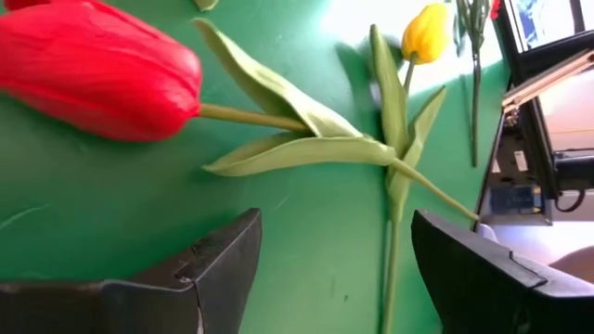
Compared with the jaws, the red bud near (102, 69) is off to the left.
